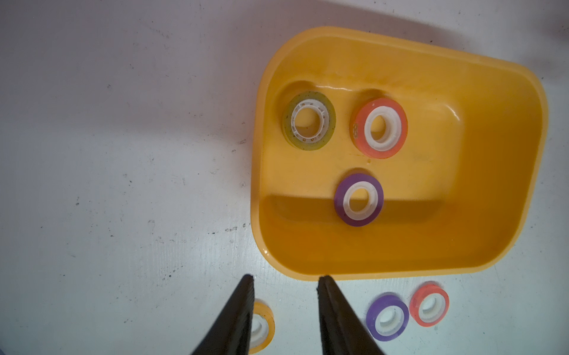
Prompt: Picture the gripper moving 7cm forward the way it points: would its fingertips end up past the orange roll at column 381, row 127?
Response: Nope.

Prompt: Is it true that advancing the gripper 9cm would make its fingertips undershoot the purple roll at column 359, row 200?
Response: Yep.

Prompt: What lateral direction should the gripper take to approach the purple roll at column 359, row 200?
Response: right

Prompt: On the screen, to get to the orange roll at column 381, row 127, which vertical direction does the purple roll at column 359, row 200 need to take?
Response: up

Prompt: gripper moves left: farther from the orange roll at column 381, row 127?
Response: Yep.

